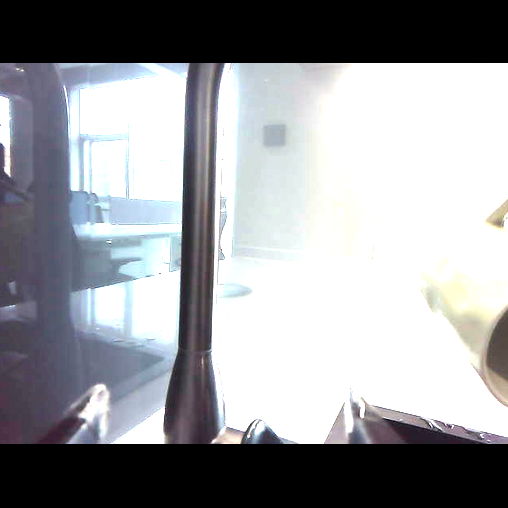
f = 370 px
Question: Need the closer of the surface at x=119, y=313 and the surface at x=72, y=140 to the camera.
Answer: the surface at x=72, y=140

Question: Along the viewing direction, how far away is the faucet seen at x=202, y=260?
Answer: roughly 220 millimeters

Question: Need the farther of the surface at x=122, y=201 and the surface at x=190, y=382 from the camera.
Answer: the surface at x=122, y=201

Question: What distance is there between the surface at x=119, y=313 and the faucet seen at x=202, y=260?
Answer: roughly 103 millimeters

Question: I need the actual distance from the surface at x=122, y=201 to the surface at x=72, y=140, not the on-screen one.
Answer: roughly 54 millimeters

